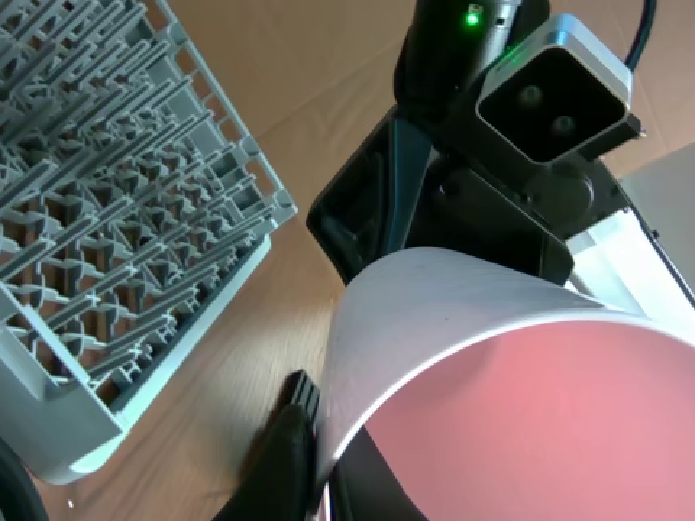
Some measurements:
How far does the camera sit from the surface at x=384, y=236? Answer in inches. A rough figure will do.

7 in

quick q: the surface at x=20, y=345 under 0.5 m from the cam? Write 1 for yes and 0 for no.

1

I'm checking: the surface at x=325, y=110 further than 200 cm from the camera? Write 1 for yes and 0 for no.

0

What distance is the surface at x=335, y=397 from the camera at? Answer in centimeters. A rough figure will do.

8 cm

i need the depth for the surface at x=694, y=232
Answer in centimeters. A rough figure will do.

247 cm

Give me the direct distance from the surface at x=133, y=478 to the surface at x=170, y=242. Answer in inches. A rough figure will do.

10 in

